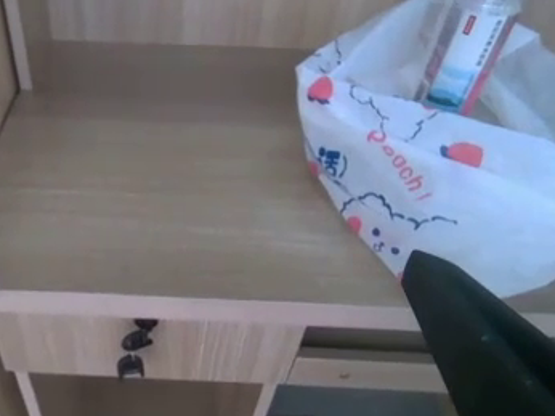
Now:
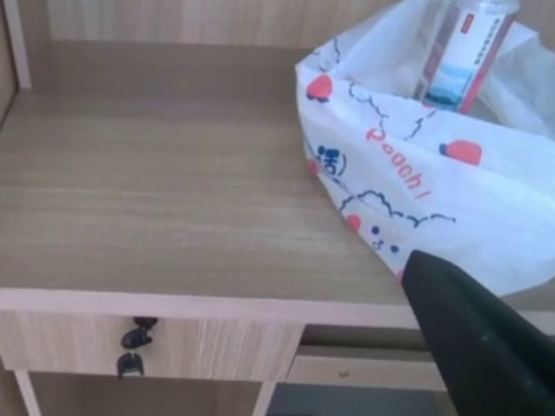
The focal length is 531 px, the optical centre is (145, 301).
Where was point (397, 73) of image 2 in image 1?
[398, 74]
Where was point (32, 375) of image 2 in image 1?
[33, 376]
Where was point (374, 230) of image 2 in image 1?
[375, 232]
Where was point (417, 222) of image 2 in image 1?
[418, 224]
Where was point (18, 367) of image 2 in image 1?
[18, 368]
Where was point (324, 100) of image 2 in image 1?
[325, 102]
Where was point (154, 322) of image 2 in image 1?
[155, 324]
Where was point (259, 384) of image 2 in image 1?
[259, 386]
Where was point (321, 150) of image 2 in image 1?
[322, 151]
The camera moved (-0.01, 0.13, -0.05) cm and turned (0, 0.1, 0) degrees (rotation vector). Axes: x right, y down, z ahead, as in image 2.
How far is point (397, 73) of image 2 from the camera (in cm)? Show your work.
Same point in image 1: (398, 74)
Lens distortion: small
Corrected for the turn = (398, 74) rotated by (0, -0.1, 0) degrees = (397, 74)
Parallax in y = 74 − 73 = 1 px, too small to triangulate
Depth by eye ≈ 53.7 cm
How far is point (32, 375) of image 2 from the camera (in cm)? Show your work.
Same point in image 1: (33, 376)
Lens distortion: small
Corrected for the turn = (33, 376) rotated by (0, -0.1, 0) degrees = (32, 376)
Parallax in y = 376 − 375 = 1 px, too small to triangulate
Depth by eye ≈ 59.0 cm
